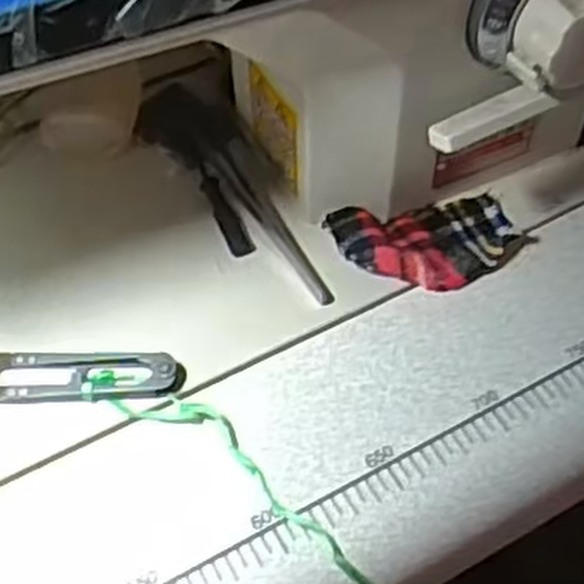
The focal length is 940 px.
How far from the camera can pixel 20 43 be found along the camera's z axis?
270 millimetres

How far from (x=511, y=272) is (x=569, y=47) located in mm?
105

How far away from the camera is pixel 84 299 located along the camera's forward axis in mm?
406

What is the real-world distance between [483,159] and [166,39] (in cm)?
18.2

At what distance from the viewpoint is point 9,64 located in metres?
0.27

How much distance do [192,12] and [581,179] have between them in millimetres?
228

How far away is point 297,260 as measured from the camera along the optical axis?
0.41 m

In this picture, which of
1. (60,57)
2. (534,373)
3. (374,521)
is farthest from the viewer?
(534,373)

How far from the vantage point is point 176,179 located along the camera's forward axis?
439mm

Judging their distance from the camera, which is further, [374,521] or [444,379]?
[444,379]

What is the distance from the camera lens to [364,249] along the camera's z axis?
40.1 centimetres

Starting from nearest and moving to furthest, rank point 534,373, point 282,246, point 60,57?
point 60,57
point 534,373
point 282,246

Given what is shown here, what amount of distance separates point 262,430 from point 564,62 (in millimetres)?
180

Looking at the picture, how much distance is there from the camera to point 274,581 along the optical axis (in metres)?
0.33

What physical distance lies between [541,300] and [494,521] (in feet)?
0.33

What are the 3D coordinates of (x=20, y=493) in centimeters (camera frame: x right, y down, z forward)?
(-10.1, 7.5, 35.5)

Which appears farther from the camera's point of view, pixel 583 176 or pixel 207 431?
pixel 583 176

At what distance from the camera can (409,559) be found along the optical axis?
0.34 metres

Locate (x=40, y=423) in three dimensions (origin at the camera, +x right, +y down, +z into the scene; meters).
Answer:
(-0.098, 0.051, 0.369)

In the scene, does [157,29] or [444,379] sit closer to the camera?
[157,29]

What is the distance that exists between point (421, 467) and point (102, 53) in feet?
0.62

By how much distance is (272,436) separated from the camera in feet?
1.20

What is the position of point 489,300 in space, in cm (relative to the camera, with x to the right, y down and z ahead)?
(8.5, 0.4, 39.8)
